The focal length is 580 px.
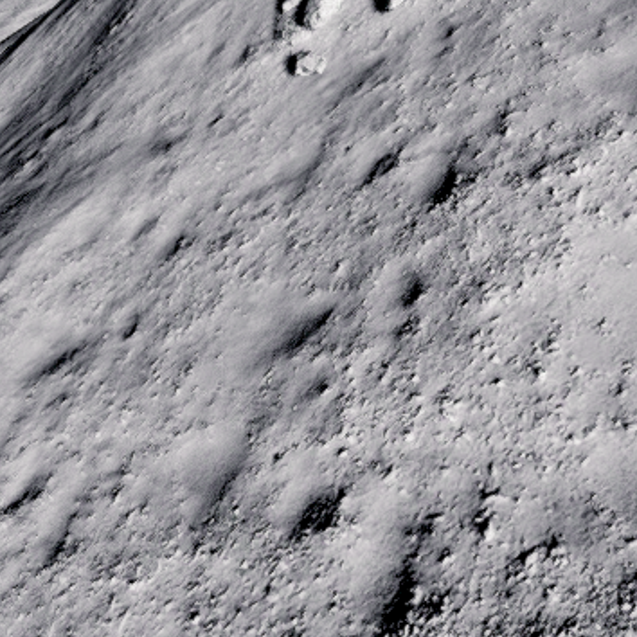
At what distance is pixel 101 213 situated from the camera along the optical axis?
10.1m

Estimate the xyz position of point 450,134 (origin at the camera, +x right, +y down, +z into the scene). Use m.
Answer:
(1.56, -2.16, 6.69)

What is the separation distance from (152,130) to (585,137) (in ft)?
26.7

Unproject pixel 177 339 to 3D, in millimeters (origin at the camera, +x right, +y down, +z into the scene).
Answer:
(-1785, 258, 7370)

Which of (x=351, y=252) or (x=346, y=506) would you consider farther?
(x=351, y=252)

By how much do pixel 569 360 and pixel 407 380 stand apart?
1421mm

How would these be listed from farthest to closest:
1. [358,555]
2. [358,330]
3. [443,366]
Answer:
[358,330]
[443,366]
[358,555]

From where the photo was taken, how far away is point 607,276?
4859 mm

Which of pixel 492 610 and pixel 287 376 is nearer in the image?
pixel 492 610

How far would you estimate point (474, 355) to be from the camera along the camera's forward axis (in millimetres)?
5139

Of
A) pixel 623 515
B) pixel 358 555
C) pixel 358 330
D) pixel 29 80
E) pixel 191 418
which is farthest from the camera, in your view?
pixel 29 80

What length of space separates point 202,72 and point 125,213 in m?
3.34

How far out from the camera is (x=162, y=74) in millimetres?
11895

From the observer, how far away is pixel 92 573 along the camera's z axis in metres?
6.07

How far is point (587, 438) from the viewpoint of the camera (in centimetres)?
435

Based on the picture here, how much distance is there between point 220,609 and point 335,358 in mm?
2522

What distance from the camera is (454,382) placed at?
5.11m

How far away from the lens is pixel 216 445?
6.15 metres

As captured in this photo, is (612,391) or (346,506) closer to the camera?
(612,391)

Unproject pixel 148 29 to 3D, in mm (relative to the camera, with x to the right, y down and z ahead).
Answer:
(-4033, -6894, 13777)

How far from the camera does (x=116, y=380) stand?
757cm

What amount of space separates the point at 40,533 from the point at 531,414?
5.66 m

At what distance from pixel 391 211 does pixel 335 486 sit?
3.14m
